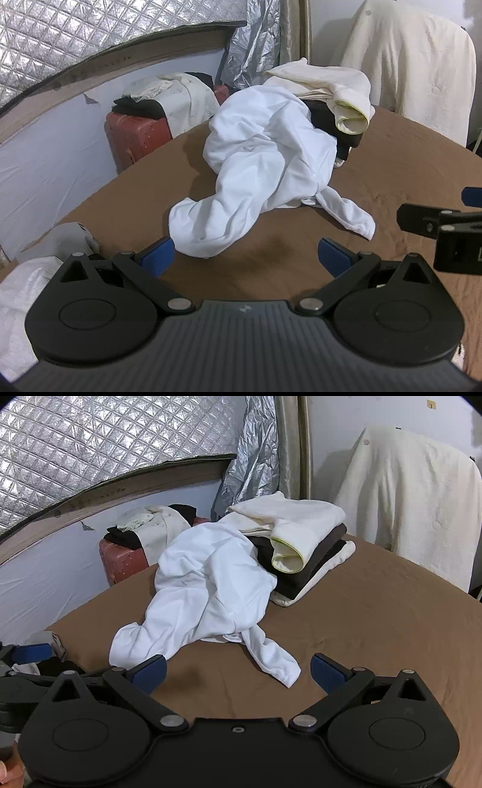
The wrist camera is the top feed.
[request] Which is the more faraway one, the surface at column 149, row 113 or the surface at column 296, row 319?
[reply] surface at column 149, row 113
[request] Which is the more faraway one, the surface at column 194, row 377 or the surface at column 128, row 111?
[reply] surface at column 128, row 111
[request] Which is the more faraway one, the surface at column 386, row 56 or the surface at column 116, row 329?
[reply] surface at column 386, row 56
